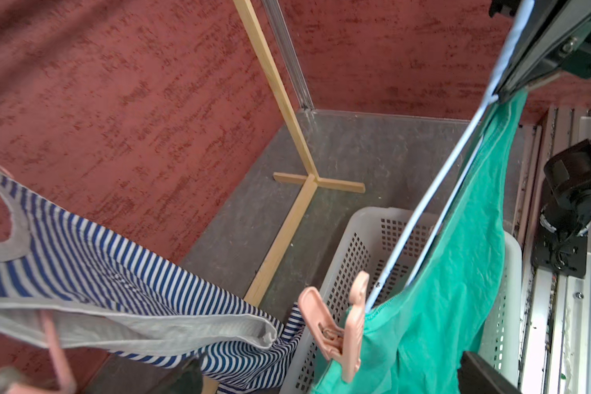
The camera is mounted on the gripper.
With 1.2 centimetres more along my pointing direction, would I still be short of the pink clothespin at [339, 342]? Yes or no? Yes
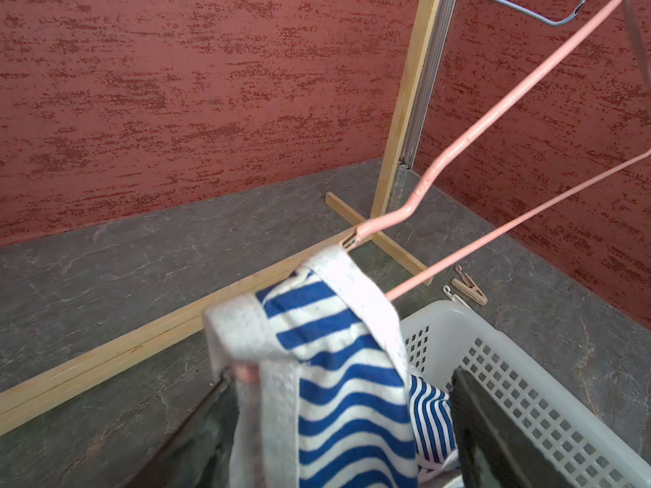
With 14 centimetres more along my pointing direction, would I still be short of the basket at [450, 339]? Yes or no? Yes
